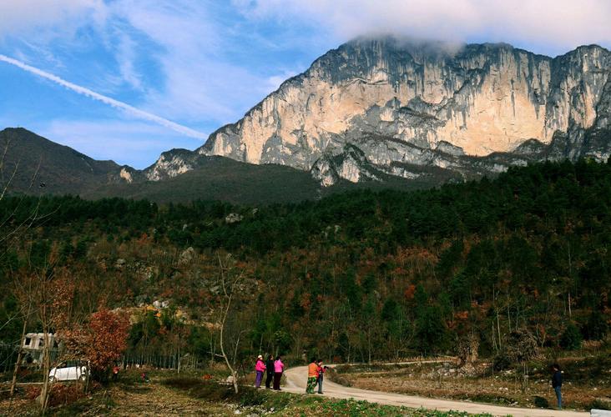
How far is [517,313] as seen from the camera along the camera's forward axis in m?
61.3

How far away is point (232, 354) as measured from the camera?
61.9m

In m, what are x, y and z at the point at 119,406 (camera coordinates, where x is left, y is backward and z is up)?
(10.60, -28.05, -11.32)

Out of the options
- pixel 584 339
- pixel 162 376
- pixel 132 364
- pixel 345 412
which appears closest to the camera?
pixel 345 412

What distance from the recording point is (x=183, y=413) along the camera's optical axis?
25.3 m

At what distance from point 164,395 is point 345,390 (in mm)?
12653

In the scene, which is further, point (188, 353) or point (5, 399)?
point (188, 353)

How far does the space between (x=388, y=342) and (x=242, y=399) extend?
5165 cm

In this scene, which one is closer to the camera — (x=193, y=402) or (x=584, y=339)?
(x=193, y=402)

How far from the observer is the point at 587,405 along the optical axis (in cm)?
2295

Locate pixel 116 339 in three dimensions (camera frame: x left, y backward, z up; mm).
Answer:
(13779, -35812, -9581)

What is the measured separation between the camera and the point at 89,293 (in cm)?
4500

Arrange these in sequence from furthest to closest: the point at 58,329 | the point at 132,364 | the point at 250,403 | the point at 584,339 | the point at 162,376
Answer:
the point at 132,364
the point at 584,339
the point at 162,376
the point at 58,329
the point at 250,403

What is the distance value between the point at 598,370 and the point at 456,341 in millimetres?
33884

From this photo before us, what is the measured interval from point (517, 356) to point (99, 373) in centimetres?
3184

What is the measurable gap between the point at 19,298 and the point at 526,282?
71.8 meters

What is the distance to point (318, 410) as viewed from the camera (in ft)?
71.1

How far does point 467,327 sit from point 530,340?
37.5 metres

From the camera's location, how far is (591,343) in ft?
184

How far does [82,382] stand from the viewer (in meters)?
34.6

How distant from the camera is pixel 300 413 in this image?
2152cm

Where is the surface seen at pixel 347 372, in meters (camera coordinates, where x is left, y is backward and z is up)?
(-4.71, -54.88, -18.32)

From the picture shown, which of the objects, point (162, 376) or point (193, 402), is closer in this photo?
point (193, 402)
